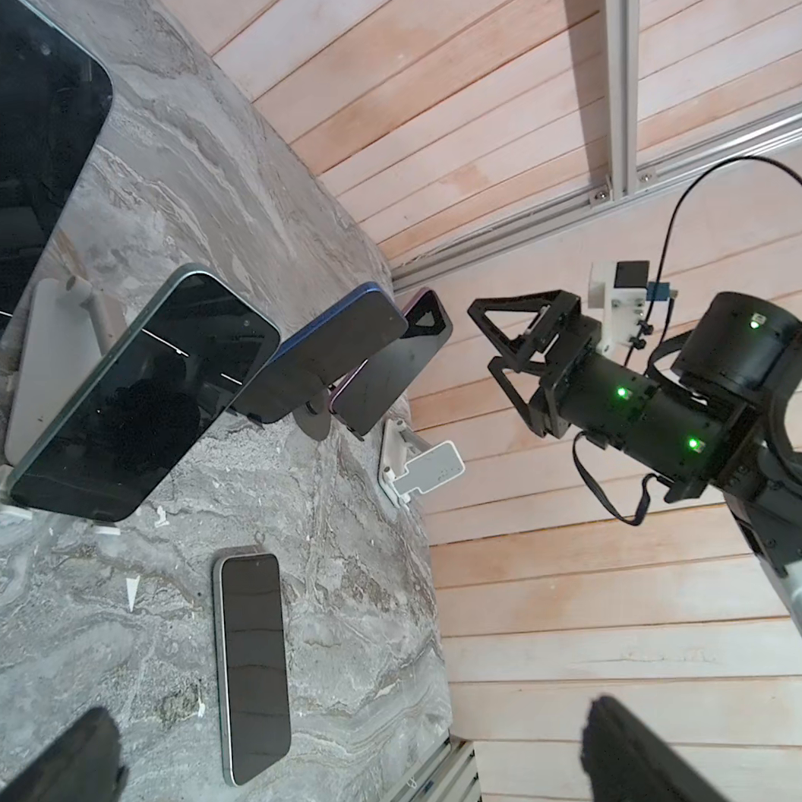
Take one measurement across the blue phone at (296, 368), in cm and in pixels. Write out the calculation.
Actual size ≈ 14.8 cm
Edges: (237, 411), (393, 301)
Size in the image = √((393 − 237)² + (411 − 301)²) = 191 px
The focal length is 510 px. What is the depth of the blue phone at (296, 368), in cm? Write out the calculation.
Depth = focal length × actual size / size in the image = 510 × 14.8 / 191 = 39.5 cm
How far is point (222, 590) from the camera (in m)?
0.37
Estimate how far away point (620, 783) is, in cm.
8.0
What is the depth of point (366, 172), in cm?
70.2
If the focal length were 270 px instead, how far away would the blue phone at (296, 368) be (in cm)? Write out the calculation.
Depth = focal length × actual size / size in the image = 270 × 14.8 / 191 = 20.9 cm
